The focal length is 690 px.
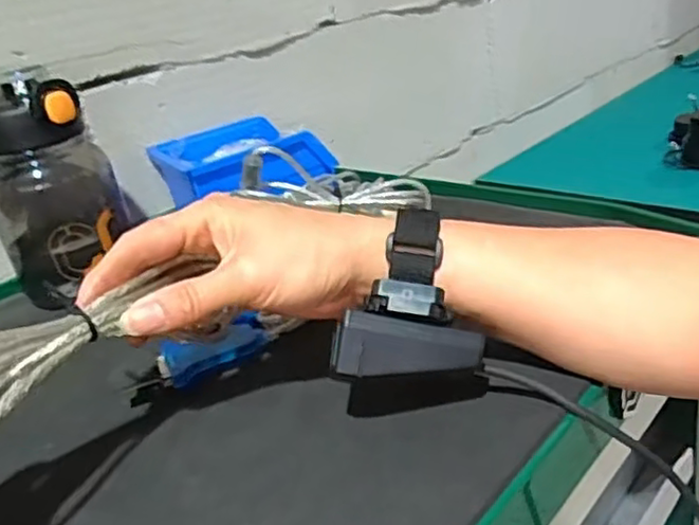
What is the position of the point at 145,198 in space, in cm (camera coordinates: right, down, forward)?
(-18.6, -6.0, 68.2)

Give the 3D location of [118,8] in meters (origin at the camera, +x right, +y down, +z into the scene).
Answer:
(-0.198, -0.223, 0.645)

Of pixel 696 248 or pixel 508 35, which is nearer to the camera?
pixel 696 248

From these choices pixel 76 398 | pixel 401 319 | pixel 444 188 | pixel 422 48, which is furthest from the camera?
pixel 422 48

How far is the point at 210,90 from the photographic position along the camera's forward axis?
2.370ft

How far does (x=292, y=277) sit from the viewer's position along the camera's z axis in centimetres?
33.5

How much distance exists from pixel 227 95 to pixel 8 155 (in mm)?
255

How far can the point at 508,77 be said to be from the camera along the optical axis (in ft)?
3.46

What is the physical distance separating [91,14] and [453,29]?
498 millimetres

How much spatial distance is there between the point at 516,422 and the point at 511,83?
83.3 centimetres

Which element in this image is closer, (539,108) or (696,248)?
(696,248)

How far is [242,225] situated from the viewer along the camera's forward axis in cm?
34.6

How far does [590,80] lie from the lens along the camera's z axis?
1.21 m

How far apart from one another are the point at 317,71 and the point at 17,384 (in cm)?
56.5

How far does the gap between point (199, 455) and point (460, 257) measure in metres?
0.16

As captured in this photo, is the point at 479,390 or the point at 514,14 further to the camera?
the point at 514,14

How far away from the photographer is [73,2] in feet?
2.03

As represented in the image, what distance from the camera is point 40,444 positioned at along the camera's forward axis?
40.8 centimetres

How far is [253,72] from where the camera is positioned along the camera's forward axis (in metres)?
0.74

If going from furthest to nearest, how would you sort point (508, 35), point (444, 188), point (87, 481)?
1. point (508, 35)
2. point (444, 188)
3. point (87, 481)

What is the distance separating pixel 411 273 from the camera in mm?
343

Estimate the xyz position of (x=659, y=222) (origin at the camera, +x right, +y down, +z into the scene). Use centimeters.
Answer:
(38.3, -4.9, 81.0)

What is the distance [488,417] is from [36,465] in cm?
24.0
